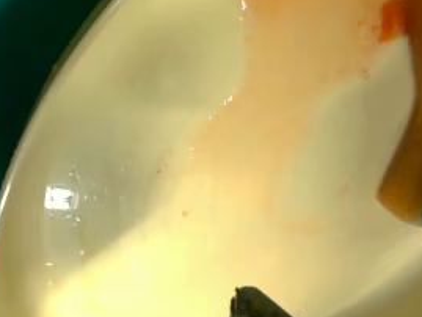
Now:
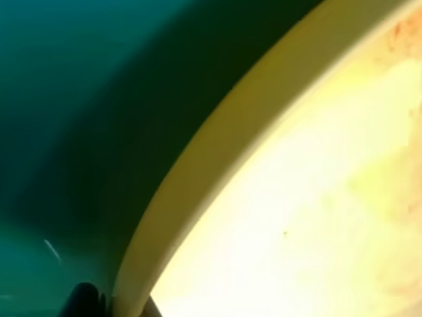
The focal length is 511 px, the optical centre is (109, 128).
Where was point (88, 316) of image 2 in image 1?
on the gripper
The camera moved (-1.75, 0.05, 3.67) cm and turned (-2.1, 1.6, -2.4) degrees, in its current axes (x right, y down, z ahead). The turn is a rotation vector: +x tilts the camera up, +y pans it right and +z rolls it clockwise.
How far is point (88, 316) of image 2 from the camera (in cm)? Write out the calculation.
Match in image 1: it moves with the camera, so can't triangulate
Estimated depth ≈ 7.8 cm
